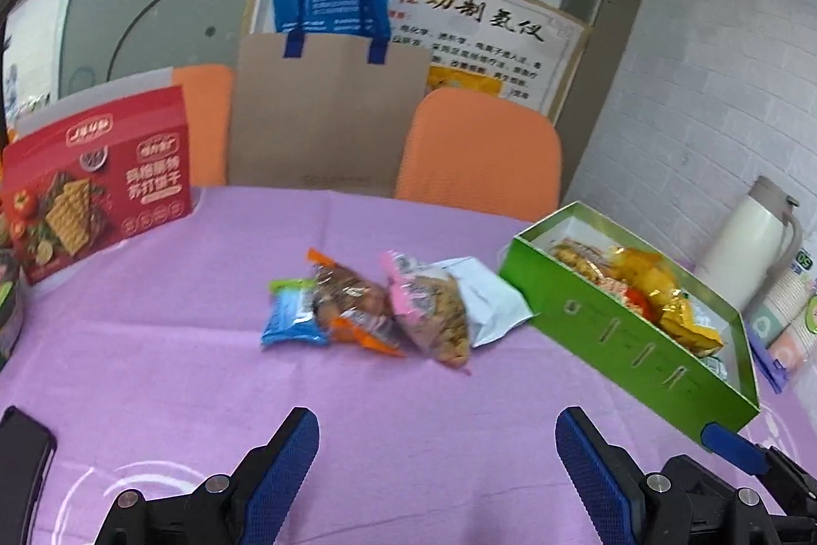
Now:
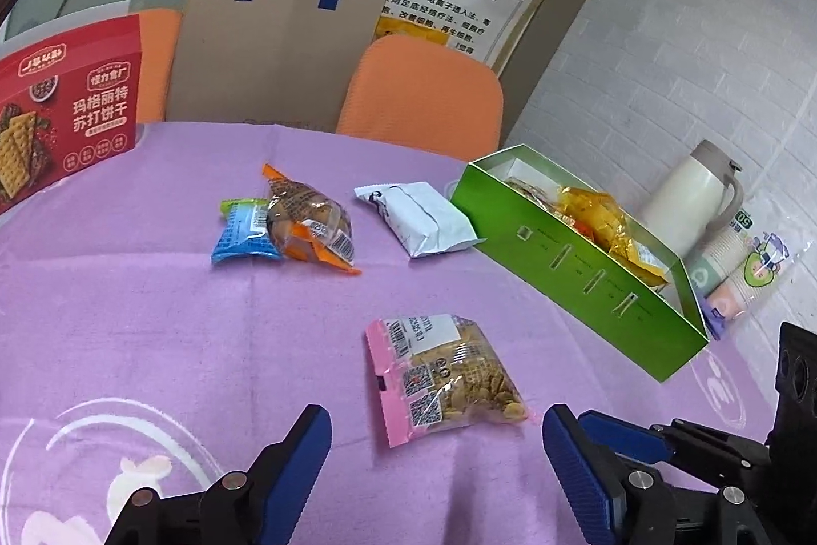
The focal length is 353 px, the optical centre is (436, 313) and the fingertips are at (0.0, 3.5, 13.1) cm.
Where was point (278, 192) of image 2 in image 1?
[322, 279]
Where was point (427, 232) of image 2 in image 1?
[484, 319]
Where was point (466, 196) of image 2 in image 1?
[515, 271]
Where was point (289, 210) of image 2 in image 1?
[333, 296]
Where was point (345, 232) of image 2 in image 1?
[388, 318]
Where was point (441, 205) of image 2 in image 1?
[493, 284]
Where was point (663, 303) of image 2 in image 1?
[712, 374]
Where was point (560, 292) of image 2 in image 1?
[609, 366]
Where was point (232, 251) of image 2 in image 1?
[280, 335]
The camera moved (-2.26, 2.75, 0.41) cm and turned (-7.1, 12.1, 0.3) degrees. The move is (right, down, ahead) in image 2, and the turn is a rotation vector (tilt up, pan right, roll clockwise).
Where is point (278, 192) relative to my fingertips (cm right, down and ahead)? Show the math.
Match in image 1: (322, 279)
Lens distortion: too large to triangulate
Estimated depth ≈ 20.2 cm
Right of the camera ≈ -10.2 cm
Down from the camera ≈ -7.8 cm
From the fingertips = (right, down, depth) - fingertips = (-10.2, -7.8, 20.2) - (0.0, 3.5, 13.1) = (-10.2, -11.3, 7.1) cm
Would the fingertips close on that exact spot? no
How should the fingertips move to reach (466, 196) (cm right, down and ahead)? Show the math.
Match in image 1: (515, 271)
Lens distortion: too large to triangulate
Estimated depth ≈ 29.7 cm
Right of the camera ≈ 2.6 cm
Down from the camera ≈ -10.2 cm
From the fingertips = (right, down, depth) - fingertips = (2.6, -10.2, 29.7) - (0.0, 3.5, 13.1) = (2.6, -13.7, 16.6) cm
Would the fingertips close on that exact spot? no
